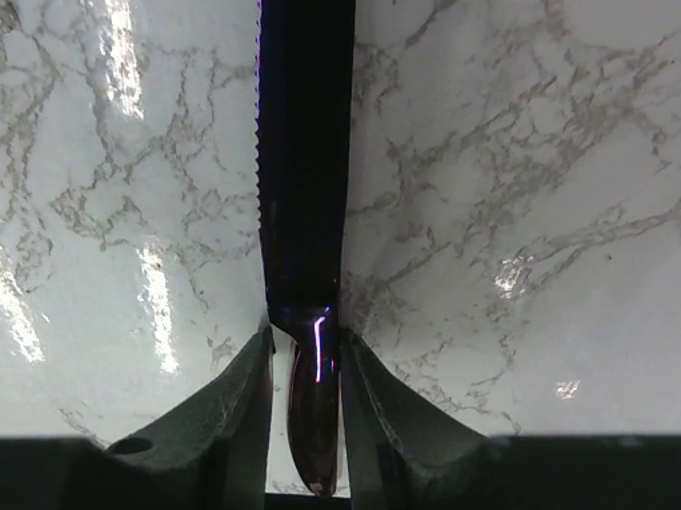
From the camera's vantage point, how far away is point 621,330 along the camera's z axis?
14.9 cm

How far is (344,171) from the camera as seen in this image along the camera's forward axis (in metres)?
0.11

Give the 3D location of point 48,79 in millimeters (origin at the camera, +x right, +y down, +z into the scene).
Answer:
(-57, -34, 98)

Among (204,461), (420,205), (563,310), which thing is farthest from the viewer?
(563,310)

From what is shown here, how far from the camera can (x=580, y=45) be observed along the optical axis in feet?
0.32

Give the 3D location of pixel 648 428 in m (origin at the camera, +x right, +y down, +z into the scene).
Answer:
(0.106, 0.060, 0.183)

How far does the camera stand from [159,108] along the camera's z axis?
0.338 feet

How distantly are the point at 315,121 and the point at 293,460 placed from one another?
128mm

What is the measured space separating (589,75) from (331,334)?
8.5 centimetres

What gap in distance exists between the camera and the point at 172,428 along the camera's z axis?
0.261 ft

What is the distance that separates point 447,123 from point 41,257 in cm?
10.3

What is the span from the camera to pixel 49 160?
11.0 cm

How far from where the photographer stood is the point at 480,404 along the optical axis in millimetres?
172

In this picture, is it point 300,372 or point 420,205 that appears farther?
point 300,372

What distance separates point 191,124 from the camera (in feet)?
0.35

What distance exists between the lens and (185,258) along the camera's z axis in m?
0.13

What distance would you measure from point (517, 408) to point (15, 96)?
16.5 cm

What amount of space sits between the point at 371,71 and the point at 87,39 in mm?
53

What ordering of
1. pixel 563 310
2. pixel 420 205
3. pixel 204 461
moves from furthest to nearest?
pixel 563 310
pixel 420 205
pixel 204 461

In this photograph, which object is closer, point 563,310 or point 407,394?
point 407,394

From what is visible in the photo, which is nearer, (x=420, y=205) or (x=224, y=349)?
(x=420, y=205)

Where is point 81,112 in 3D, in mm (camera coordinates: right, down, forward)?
(-52, -29, 103)
